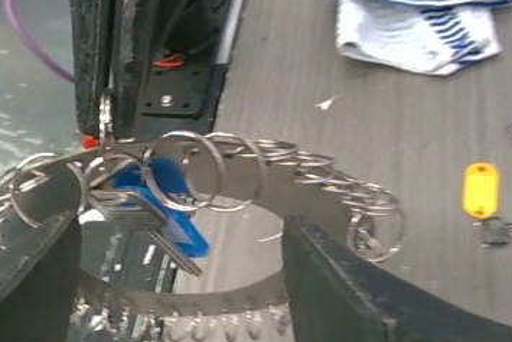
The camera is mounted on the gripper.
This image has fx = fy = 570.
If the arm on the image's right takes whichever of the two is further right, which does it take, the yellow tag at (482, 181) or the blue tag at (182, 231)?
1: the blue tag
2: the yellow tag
2
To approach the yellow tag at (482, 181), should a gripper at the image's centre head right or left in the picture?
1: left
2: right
2
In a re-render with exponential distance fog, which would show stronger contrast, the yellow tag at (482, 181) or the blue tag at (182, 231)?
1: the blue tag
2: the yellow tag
1
